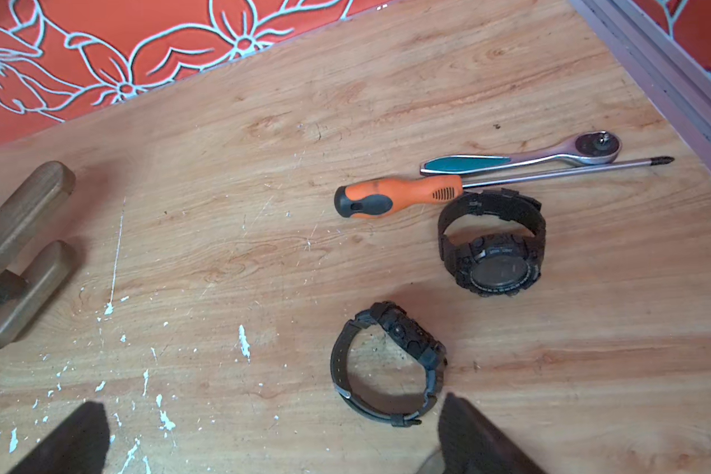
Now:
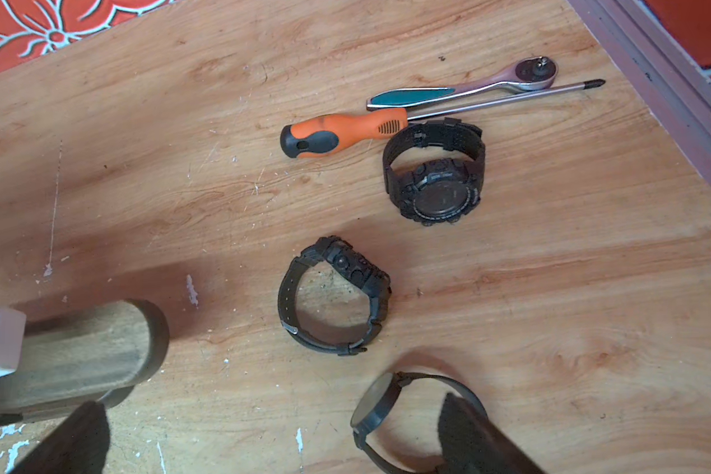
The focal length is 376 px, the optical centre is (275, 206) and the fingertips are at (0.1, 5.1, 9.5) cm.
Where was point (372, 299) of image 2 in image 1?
[428, 371]
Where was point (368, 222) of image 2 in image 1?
[422, 287]
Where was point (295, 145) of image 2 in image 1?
[349, 207]
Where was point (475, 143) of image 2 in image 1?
[536, 218]
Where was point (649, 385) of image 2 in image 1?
out of view
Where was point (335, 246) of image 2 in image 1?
[391, 313]
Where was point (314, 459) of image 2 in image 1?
out of view
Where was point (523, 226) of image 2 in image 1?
[588, 305]
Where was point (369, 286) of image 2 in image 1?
[426, 357]
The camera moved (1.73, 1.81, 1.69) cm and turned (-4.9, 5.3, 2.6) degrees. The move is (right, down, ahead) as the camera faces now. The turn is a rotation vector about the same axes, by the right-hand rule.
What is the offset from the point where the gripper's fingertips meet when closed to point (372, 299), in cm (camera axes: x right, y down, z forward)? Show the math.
Same point in image 1: (428, 371)
Lens distortion: small, but non-square pixels can throw off triangulation
Depth by eye ≈ 24.2 cm
Right of the camera ≈ 6.2 cm
Down from the camera ≈ 5.6 cm
Offset = (right, down, depth) - fingertips = (6.2, 5.6, 24.2) - (0.1, 5.1, 9.5) = (6.1, 0.5, 14.7) cm
If I closed now, would that point be between the fingertips? no
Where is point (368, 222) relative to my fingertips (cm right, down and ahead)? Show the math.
Same point in image 1: (422, 287)
Lens distortion: small, but non-square pixels can throw off triangulation
Depth by eye ≈ 30.8 cm
Right of the camera = (x - centre x) * depth / focal length = (368 - 275) * 30.8 / 376 = 7.6 cm
Down from the camera = (y - centre y) * depth / focal length = (222 - 206) * 30.8 / 376 = 1.3 cm
Offset = (right, down, depth) - fingertips = (7.6, 1.3, 30.8) - (0.1, 5.1, 9.5) = (7.5, -3.8, 21.3) cm
If I closed now, would that point be between the fingertips? no
